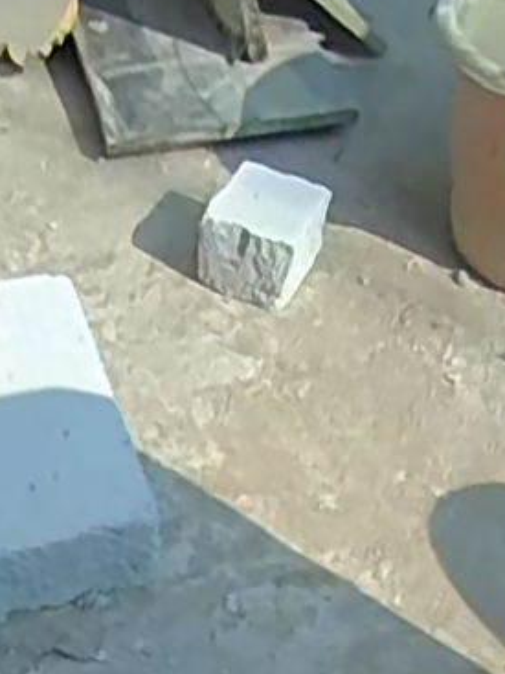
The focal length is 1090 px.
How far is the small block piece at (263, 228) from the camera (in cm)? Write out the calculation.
Opposite edges: (278, 170), (236, 300)
True size: about 11.4 cm
Apparent size = sqrt((278 - 236)^2 + (300 - 170)^2) = 137 px
Distance from the camera = focal length * true size / apparent size = 1090 * 11.4 / 137 = 90.7 cm
